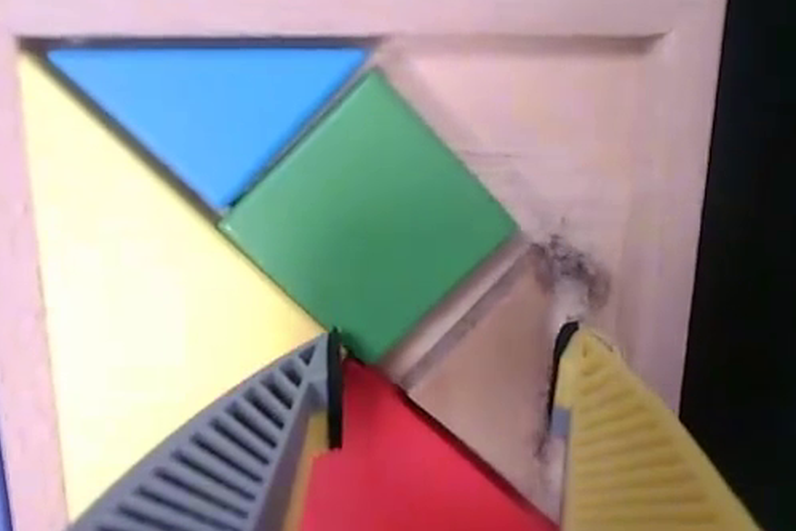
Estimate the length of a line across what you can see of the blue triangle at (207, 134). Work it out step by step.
Actual size ≈ 2.5 cm
Edges: (207, 45), (207, 203)
Size in pixels = 203 − 45 = 158 px
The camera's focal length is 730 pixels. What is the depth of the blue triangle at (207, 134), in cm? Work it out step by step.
Depth = focal length × actual size ÷ size in pixels = 730 × 2.5 ÷ 158 = 11.6 cm
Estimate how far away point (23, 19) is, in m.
0.108
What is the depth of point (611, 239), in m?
0.130
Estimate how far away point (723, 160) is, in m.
0.129
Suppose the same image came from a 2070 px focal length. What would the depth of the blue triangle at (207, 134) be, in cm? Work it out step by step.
Depth = focal length × actual size ÷ size in pixels = 2070 × 2.5 ÷ 158 = 32.8 cm
